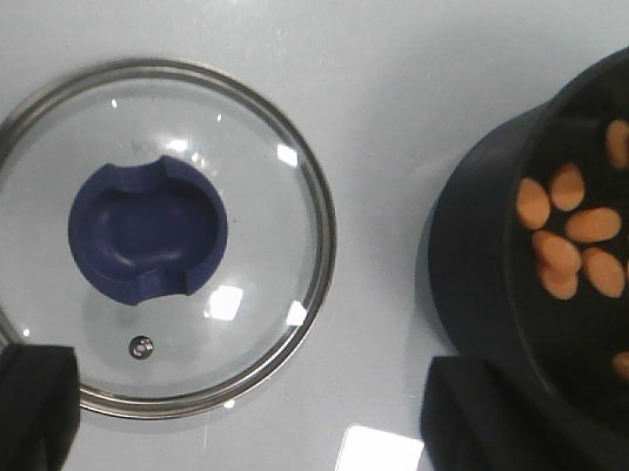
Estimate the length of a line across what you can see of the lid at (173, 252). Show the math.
Actual size ≈ 17.5 cm
Edges: (0, 128), (299, 342)
Size in the image = √((299 − 0)² + (342 − 128)²) = 368 px
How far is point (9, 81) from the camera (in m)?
0.28
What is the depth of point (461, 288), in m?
0.25
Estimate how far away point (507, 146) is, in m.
0.23
